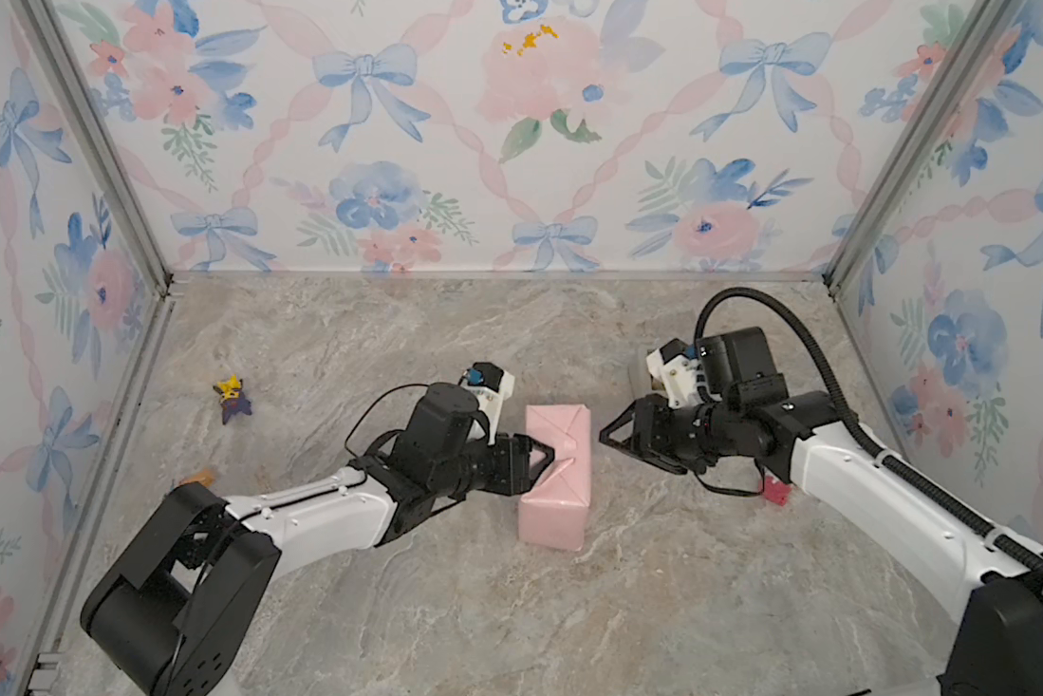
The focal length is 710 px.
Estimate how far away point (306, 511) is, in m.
0.559
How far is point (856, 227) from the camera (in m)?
1.194
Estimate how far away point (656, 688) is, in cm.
82.1
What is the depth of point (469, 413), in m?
0.711
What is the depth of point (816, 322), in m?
1.195
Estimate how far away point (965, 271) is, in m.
0.950
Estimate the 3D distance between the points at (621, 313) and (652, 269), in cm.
14.4
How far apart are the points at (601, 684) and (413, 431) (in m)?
0.389
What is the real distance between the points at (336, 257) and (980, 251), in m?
0.967
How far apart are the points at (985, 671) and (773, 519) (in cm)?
52.1
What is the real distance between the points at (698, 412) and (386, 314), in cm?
60.0
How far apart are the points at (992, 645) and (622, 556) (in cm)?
51.1
